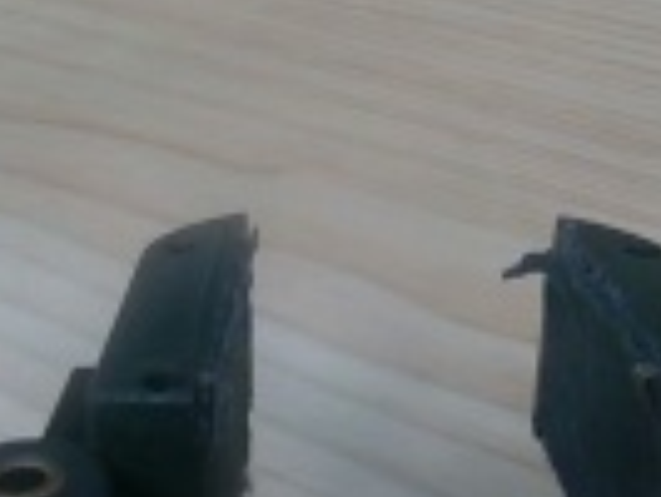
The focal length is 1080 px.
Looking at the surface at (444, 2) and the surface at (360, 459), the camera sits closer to the surface at (360, 459).
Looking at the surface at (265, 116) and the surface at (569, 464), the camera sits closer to the surface at (569, 464).
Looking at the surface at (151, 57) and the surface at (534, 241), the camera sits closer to the surface at (534, 241).
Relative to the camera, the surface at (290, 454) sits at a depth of 15.1 cm.
